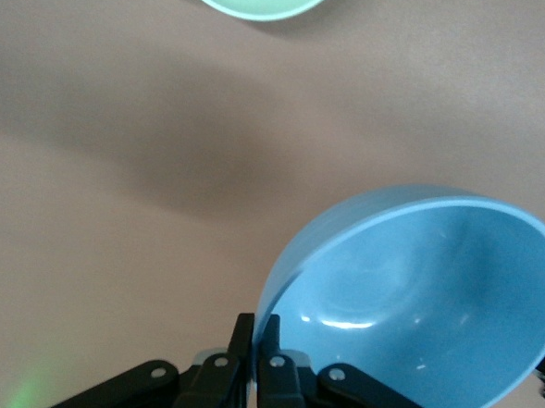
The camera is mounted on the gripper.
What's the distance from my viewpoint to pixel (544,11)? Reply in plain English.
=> Pixel (544,11) is at a depth of 28.1 cm.
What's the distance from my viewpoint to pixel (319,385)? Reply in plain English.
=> Pixel (319,385) is at a depth of 10.8 cm.
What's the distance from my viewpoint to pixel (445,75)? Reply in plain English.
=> Pixel (445,75) is at a depth of 30.1 cm.
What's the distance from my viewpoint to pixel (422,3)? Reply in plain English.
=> Pixel (422,3) is at a depth of 27.5 cm.
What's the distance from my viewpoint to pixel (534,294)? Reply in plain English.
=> Pixel (534,294) is at a depth of 15.3 cm.
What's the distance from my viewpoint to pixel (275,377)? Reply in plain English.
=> Pixel (275,377) is at a depth of 10.8 cm.
